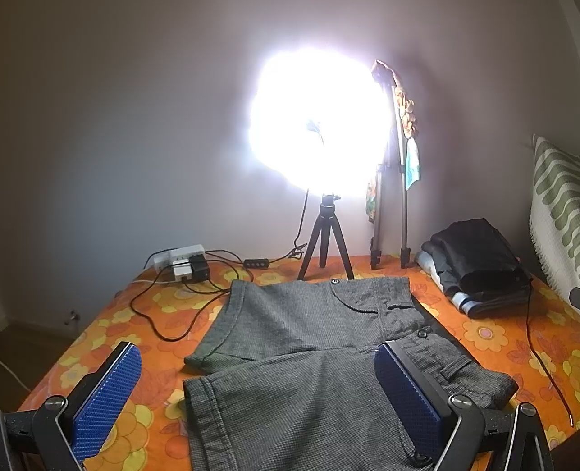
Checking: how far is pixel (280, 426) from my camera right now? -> Approximately 240 mm.
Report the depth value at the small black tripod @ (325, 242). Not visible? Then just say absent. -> Approximately 640 mm.
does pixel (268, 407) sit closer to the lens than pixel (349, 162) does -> Yes.
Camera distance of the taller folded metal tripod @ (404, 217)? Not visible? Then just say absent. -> Approximately 635 mm.
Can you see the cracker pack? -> No.
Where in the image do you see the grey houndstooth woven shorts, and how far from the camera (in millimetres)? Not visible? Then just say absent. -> (309, 369), 326 mm
